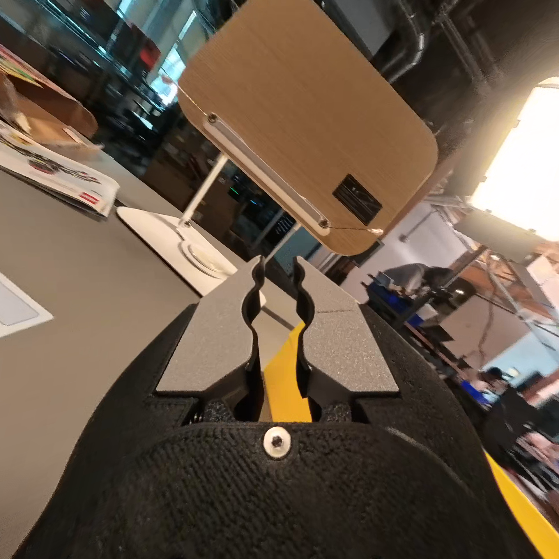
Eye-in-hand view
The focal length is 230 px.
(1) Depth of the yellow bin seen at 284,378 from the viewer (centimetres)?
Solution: 22.2
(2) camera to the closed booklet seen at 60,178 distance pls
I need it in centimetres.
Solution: 25.4
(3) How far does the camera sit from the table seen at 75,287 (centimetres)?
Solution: 17.5
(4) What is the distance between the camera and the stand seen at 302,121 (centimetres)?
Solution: 32.0
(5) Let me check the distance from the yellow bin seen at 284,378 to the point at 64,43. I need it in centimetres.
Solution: 476.3
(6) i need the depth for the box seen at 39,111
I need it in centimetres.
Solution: 33.7
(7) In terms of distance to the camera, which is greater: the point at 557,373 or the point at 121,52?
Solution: point at 557,373
